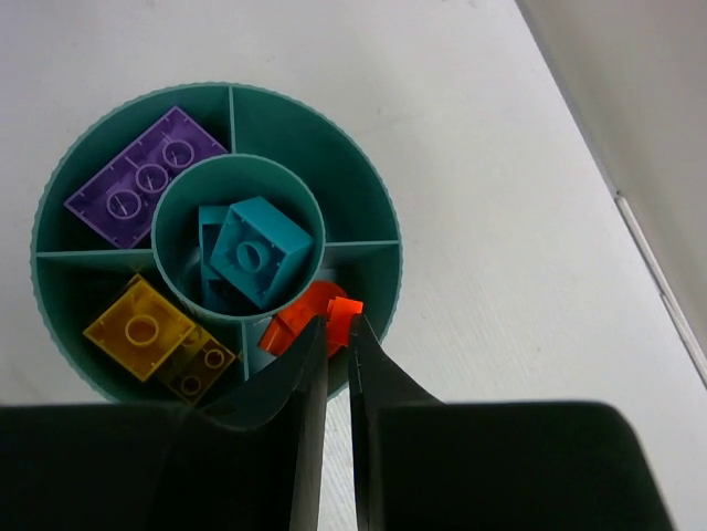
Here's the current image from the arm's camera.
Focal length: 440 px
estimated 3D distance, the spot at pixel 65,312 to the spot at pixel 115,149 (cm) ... 7.2
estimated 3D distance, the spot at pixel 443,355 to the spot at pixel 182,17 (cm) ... 29.0
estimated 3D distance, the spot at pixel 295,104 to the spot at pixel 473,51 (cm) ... 23.3
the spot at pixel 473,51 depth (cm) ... 36.4
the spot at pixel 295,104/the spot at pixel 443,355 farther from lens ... spot at pixel 443,355
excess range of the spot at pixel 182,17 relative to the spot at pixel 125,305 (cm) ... 10.2
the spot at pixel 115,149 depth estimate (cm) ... 18.7
